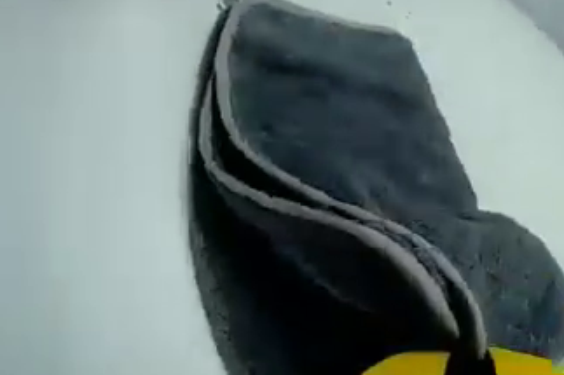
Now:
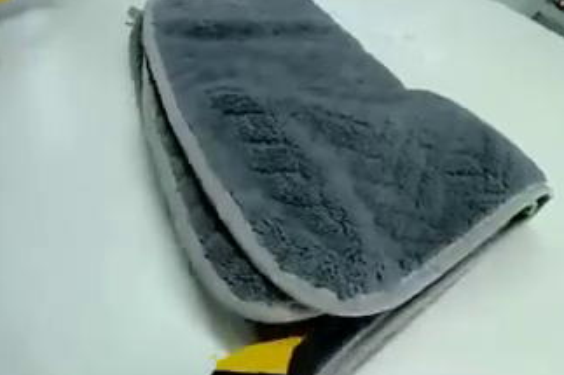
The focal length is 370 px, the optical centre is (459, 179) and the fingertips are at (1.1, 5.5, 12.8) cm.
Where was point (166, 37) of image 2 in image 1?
[244, 60]
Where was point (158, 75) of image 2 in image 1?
[222, 104]
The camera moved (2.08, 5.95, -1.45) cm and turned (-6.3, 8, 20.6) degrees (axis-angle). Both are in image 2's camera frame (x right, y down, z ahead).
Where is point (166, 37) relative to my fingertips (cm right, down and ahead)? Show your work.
Same point in image 1: (244, 60)
Lens distortion: too large to triangulate
Depth ≈ 17.8 cm
Right of the camera ≈ -20.0 cm
Down from the camera ≈ -9.7 cm
Offset = (right, down, depth) − fingertips = (-20.0, -9.7, 17.8) − (1.1, 5.5, 12.8) = (-21.1, -15.2, 5.0) cm
Between the fingers? no
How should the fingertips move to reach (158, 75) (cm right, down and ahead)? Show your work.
Same point in image 1: (222, 104)
Lens distortion: too large to triangulate
Depth ≈ 15.3 cm
Right of the camera ≈ -17.4 cm
Down from the camera ≈ -6.0 cm
Offset = (right, down, depth) − fingertips = (-17.4, -6.0, 15.3) − (1.1, 5.5, 12.8) = (-18.5, -11.5, 2.5) cm
Between the fingers? no
